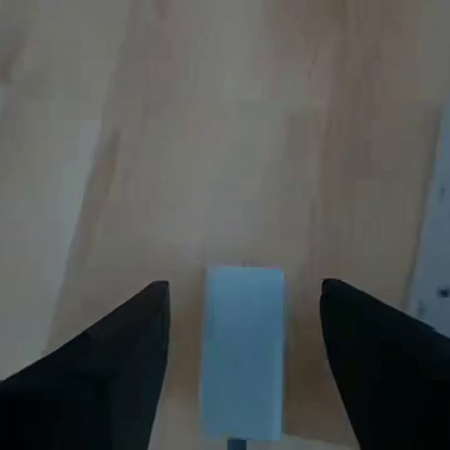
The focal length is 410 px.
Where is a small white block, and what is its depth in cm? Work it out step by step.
Position in the image: (241, 338)
Endpoints: (202, 356), (283, 358)
Apparent size = sqrt((283 - 202)^2 + (358 - 356)^2) = 81 px
Real size: about 2.1 cm
Depth = focal length * real size / apparent size = 410 * 2.1 / 81 = 10.6 cm
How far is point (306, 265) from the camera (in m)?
0.147
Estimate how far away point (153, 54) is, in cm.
16.2
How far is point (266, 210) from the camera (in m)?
0.150
